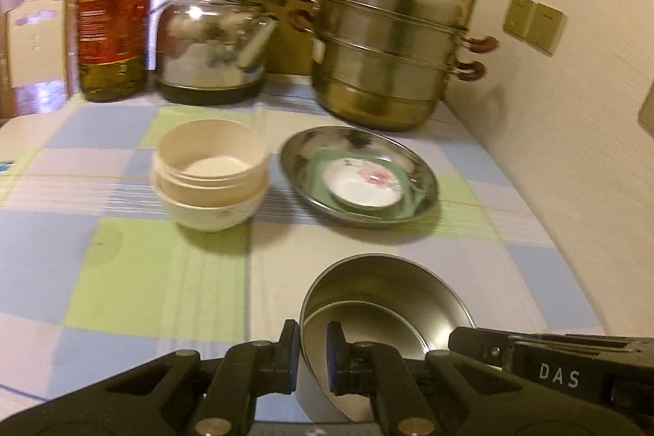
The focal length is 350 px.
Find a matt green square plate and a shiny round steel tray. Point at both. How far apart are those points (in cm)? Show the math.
Matt green square plate: at (406, 208), depth: about 43.4 cm
Shiny round steel tray: at (357, 149), depth: about 50.6 cm
Difference in the image plane: about 10.9 cm
Depth difference = 50.6 - 43.4 = 7.2 cm
Distance = sqrt(difference in the image plane^2 + depth difference^2) = sqrt(10.9^2 + 7.2^2) = 13.1 cm
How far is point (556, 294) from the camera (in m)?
0.387
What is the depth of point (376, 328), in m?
0.221
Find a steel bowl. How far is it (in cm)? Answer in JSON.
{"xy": [385, 303], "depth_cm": 22.5}
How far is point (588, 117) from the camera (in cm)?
38.5
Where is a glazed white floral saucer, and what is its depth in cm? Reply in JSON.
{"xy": [366, 182], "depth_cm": 46.7}
